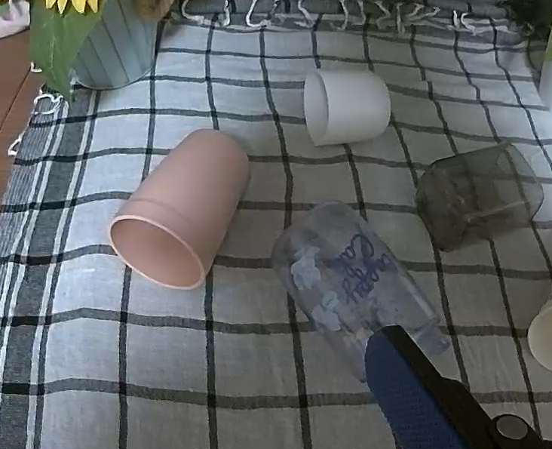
how far between the surface at (191, 179) and the surface at (203, 222)
Measure in mm. Reply in plain English.
Just about 32 mm.

Farther one, the surface at (193, 216) or the surface at (269, 145)? Reply in plain English.
The surface at (269, 145) is the more distant one.

How far does the camera sit from the surface at (203, 222) in mm? Reply in plain English.
Somewhere near 292 mm.

Check the photo: how much farther is the surface at (253, 143) than the surface at (191, 179) in mm? Reply in plain English.
The surface at (253, 143) is 106 mm farther back.

Please compare the surface at (184, 232) and the surface at (496, 223) and say which is nearer to the camera. Reply in plain English.
The surface at (184, 232), it seems.

Please determine how far apart the surface at (269, 145) and the surface at (184, 232) are. Measure in mm. Reply in plain English.
approx 161 mm

